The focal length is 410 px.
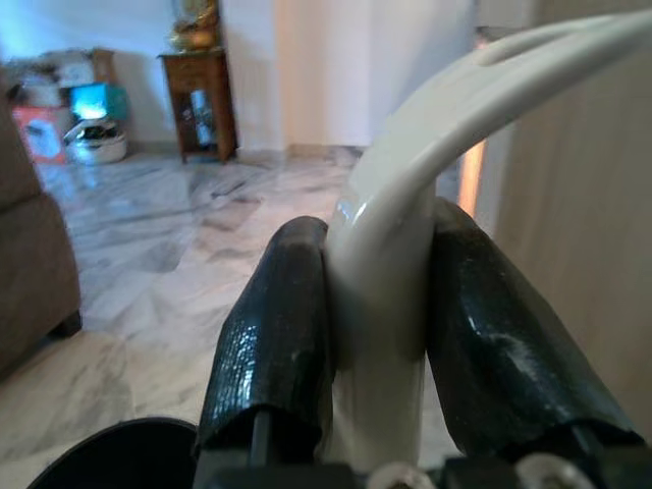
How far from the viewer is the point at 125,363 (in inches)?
44.32

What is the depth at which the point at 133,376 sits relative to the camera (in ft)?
3.550

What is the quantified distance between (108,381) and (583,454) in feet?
3.990

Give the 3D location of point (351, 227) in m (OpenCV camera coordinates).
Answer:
(0.004, -0.002, 0.066)

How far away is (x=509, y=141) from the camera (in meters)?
0.716

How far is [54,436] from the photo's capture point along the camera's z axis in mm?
928

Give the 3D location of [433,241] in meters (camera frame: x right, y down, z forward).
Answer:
(0.019, 0.000, 0.073)

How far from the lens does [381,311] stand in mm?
72

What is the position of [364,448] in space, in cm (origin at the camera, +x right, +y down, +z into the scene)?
(0.8, 4.6, 9.1)

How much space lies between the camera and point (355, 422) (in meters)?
0.087

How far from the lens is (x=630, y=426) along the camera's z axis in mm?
77

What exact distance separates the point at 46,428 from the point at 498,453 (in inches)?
46.02

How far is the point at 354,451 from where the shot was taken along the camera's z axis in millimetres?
92

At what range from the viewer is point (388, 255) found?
6.7cm

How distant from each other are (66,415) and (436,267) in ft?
3.885

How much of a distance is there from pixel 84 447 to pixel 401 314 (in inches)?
28.14

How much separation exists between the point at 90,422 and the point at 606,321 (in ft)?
3.853
